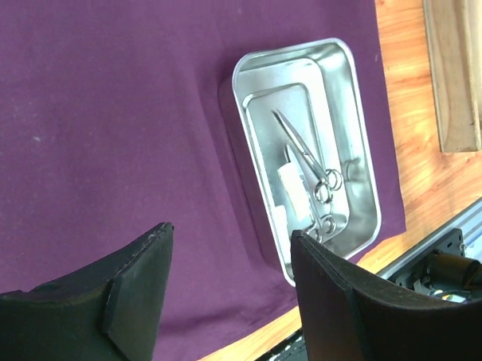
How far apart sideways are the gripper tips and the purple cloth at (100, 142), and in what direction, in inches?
Roughly 4.4 inches left for the purple cloth at (100, 142).
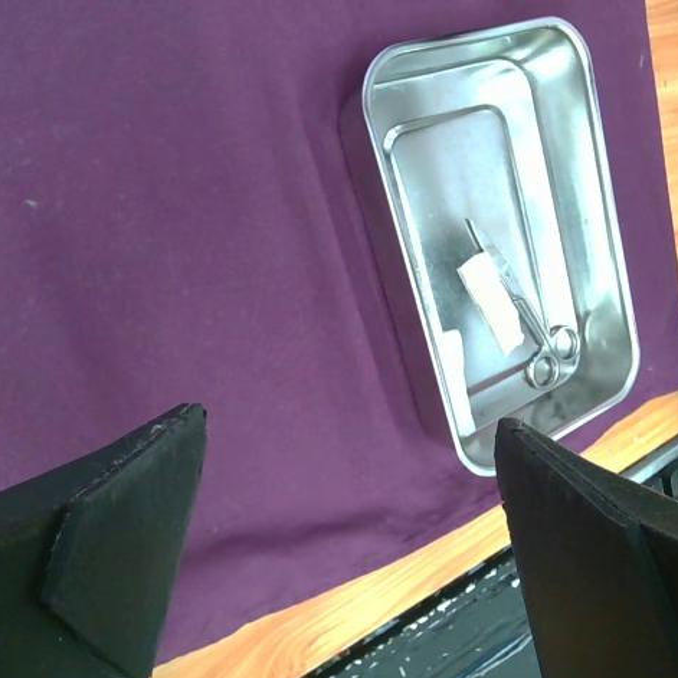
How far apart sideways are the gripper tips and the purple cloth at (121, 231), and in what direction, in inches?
Roughly 4.4 inches left for the purple cloth at (121, 231).
